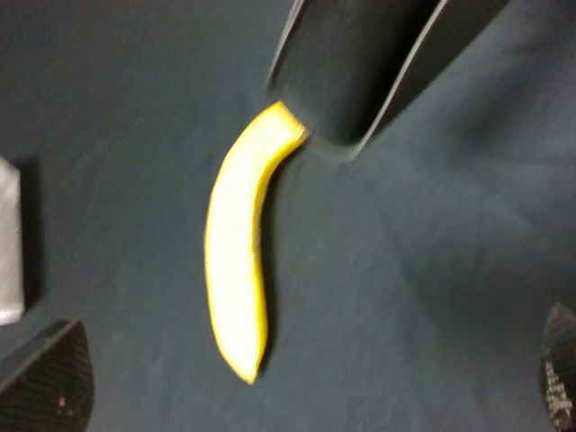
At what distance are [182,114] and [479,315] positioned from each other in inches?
10.11

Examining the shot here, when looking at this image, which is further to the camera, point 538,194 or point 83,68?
point 83,68

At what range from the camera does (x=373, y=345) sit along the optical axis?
35.0 centimetres

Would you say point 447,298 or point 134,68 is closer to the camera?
point 447,298

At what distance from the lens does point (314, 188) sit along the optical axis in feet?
1.271

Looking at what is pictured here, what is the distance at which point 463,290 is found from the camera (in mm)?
354

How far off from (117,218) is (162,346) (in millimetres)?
100

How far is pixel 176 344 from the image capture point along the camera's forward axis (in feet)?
1.195

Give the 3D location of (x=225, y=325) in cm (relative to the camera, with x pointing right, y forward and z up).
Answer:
(-4.2, 34.0, -6.6)

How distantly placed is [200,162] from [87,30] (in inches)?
6.29

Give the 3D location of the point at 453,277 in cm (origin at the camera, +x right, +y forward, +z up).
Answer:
(10.4, 35.7, -3.8)

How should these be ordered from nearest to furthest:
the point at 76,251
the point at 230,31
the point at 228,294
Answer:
the point at 228,294
the point at 76,251
the point at 230,31

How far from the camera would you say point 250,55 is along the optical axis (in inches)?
16.84

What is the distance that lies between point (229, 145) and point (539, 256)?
0.226 metres

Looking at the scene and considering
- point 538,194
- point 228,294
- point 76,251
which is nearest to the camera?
point 228,294

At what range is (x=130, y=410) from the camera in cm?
35.4

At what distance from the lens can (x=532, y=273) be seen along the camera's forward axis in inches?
13.88

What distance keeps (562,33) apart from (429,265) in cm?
20.0

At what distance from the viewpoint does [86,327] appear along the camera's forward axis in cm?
37.5

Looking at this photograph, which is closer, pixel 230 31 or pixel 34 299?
pixel 34 299

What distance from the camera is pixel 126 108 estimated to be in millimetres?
426

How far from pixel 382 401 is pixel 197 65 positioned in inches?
11.13

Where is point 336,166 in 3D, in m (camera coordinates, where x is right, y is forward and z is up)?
(0.031, 0.391, 0.037)
